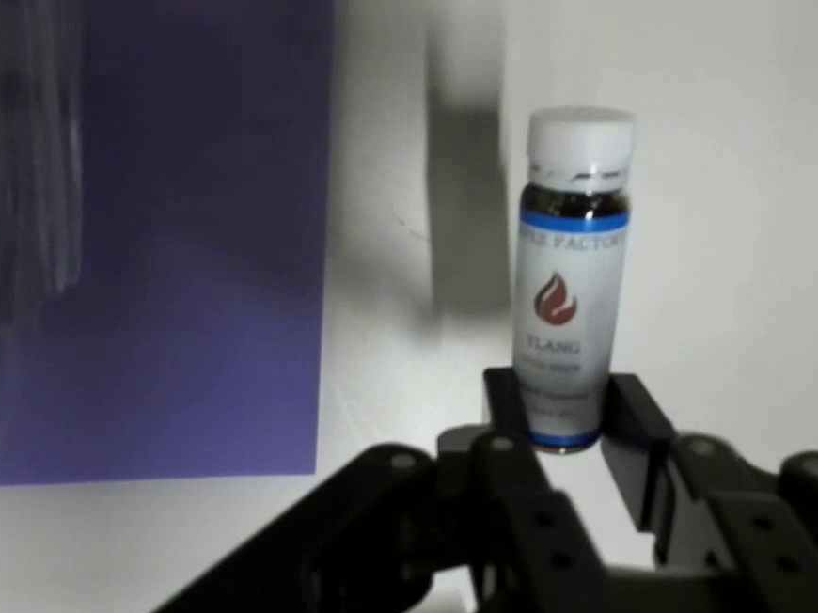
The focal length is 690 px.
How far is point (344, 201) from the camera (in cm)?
19.7
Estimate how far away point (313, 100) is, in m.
0.185
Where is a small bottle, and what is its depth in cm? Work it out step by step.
Pixel: (581, 137)
Endpoints: (516, 276), (619, 283)
Apparent size = √((619 - 516)² + (283 - 276)²) = 103 px
Physical size ≈ 2.2 cm
Distance = focal length · physical size / apparent size = 690 · 2.2 / 103 = 14.7 cm
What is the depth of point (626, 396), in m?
0.153
